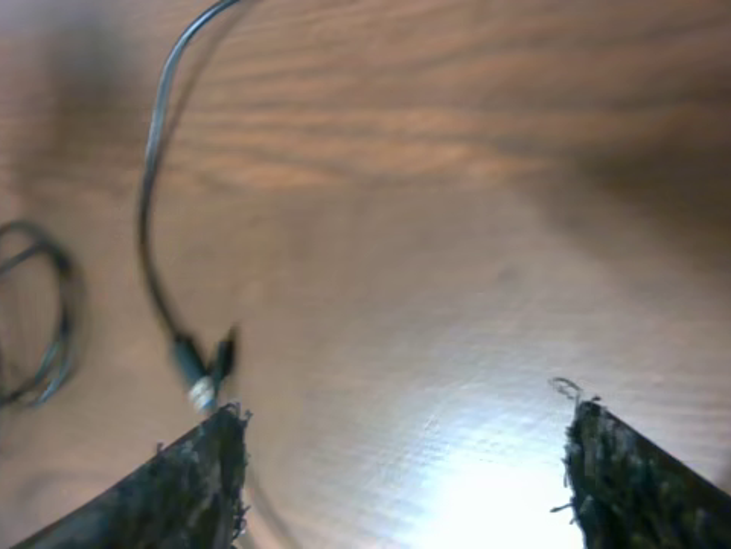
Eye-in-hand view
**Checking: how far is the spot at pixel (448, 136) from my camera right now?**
21.6 centimeters

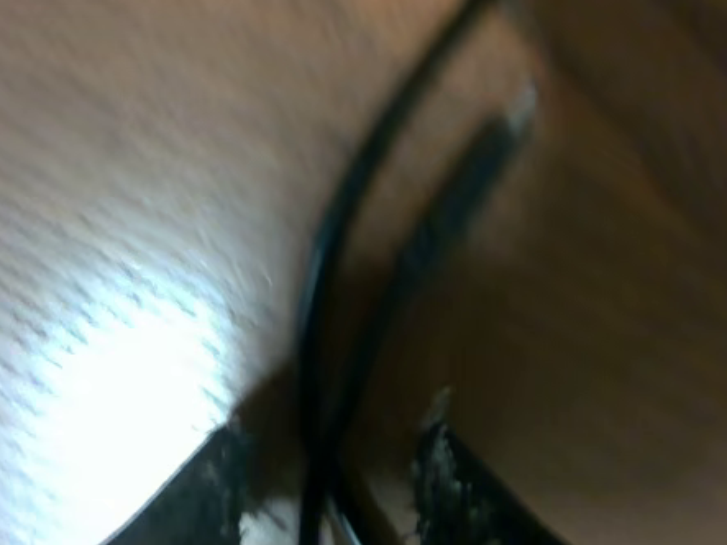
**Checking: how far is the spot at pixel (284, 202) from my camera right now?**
8.8 centimeters

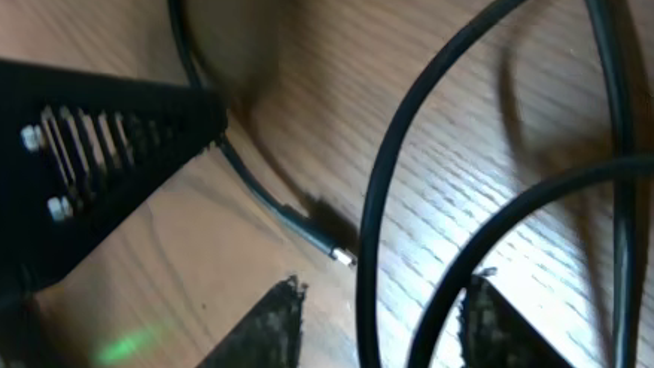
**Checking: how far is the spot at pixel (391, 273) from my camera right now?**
15.9 centimeters

